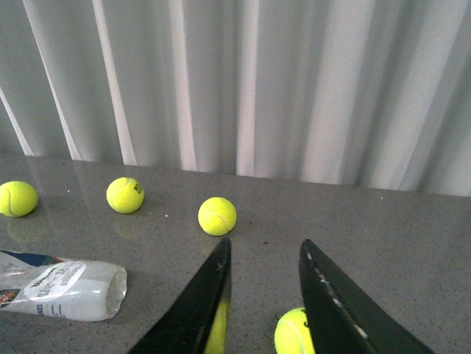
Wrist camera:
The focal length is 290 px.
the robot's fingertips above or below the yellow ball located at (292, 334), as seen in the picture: above
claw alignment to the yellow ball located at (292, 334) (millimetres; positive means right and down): 53, 232
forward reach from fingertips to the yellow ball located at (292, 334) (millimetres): 114
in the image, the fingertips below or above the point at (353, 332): above
